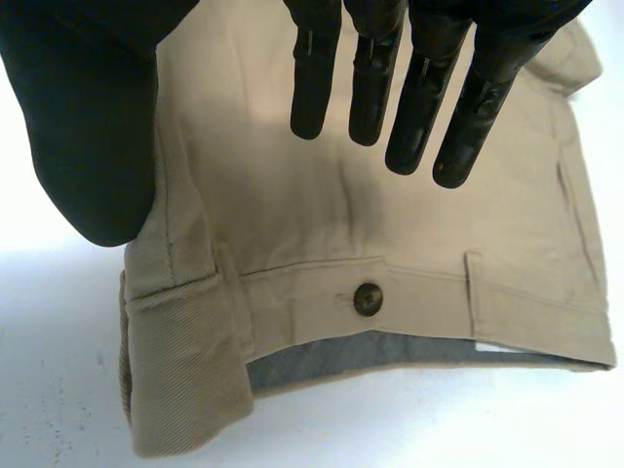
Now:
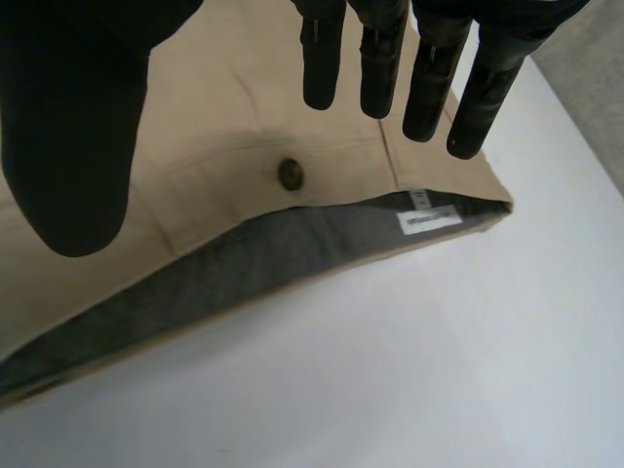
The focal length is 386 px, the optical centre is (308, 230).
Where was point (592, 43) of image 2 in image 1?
out of view
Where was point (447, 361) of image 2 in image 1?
out of view
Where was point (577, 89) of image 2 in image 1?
out of view
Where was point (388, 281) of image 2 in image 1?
[442, 388]
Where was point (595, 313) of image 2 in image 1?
out of view
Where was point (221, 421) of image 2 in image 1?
out of view
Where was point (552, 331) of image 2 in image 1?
out of view
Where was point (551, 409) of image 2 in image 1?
out of view
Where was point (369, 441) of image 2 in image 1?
out of view
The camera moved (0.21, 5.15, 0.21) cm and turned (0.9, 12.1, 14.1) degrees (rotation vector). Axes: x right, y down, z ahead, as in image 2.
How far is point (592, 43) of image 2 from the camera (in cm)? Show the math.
In image 1: out of view, so can't triangulate
Estimated depth ≈ 60.4 cm
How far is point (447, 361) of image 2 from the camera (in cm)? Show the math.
In image 1: out of view, so can't triangulate
Estimated depth ≈ 24.2 cm
